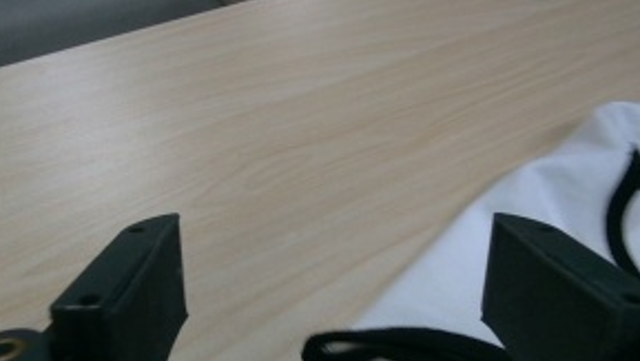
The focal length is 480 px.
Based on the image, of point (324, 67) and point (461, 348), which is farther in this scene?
point (324, 67)

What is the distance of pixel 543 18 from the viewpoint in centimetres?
34.6

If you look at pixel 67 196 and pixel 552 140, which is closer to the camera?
pixel 67 196

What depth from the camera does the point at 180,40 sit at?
1.029ft

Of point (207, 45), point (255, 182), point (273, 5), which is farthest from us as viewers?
point (273, 5)

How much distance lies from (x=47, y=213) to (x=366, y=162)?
149mm

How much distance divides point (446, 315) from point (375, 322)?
1.04 inches

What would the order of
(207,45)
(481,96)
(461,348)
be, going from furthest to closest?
(207,45), (481,96), (461,348)

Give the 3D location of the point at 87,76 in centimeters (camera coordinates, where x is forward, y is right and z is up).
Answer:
(28.3, -13.9, 6.2)

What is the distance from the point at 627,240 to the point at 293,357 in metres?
0.148

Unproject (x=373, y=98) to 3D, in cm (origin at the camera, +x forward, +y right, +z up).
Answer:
(27.4, 2.9, 4.5)

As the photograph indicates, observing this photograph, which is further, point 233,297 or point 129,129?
point 129,129

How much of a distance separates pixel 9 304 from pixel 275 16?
9.65 inches

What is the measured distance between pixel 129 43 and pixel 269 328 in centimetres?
22.4

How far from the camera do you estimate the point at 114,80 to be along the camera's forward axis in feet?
0.918

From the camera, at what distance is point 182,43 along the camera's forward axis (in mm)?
311

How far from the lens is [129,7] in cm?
179.7

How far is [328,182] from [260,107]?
0.068 meters

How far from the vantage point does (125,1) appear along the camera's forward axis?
71.96 inches

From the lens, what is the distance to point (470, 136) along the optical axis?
0.833 ft

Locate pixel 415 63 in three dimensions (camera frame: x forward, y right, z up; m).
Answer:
(0.301, 0.057, 0.071)

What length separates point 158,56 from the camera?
299mm

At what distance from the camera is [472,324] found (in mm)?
174
